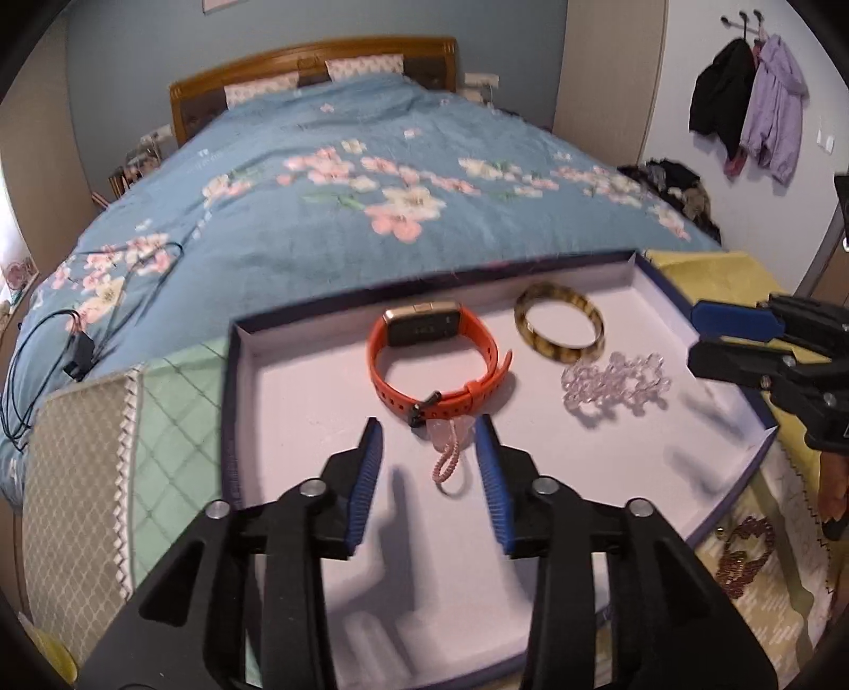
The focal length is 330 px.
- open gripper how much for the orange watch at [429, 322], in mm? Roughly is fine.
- 66 millimeters
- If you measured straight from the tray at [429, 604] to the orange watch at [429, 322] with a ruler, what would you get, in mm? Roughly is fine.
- 135 millimeters
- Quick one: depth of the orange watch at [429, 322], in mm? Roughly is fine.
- 171 millimeters
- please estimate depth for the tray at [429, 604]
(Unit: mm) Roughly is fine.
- 99 millimeters
